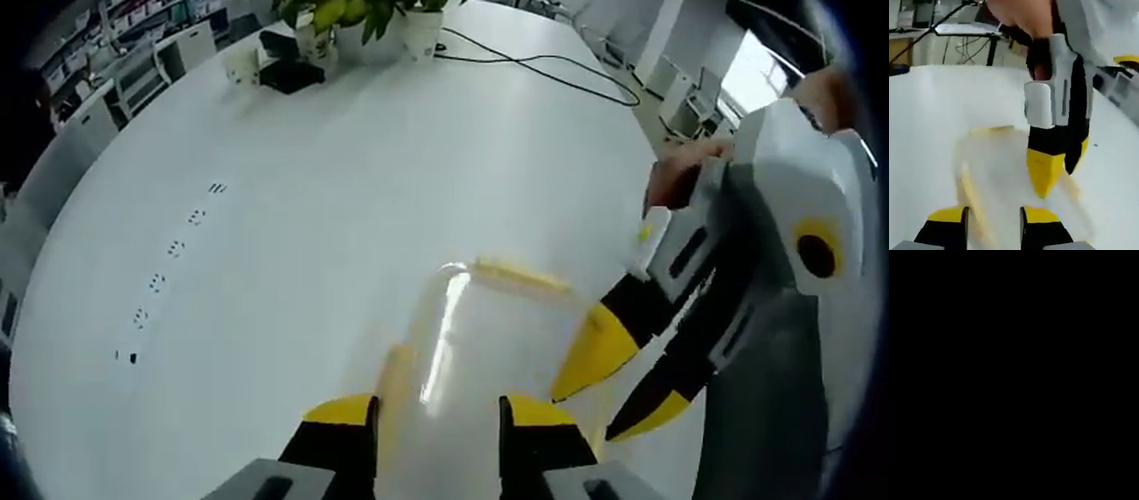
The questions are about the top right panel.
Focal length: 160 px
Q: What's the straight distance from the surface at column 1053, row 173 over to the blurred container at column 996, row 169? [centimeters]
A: 13.6 cm
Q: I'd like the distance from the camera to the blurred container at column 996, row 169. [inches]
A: 9.4 in
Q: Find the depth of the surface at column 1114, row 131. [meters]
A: 0.519 m
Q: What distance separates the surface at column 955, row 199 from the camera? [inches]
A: 7.0 in
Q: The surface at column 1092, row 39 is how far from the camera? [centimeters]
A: 8.1 cm
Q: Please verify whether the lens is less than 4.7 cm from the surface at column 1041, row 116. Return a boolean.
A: false
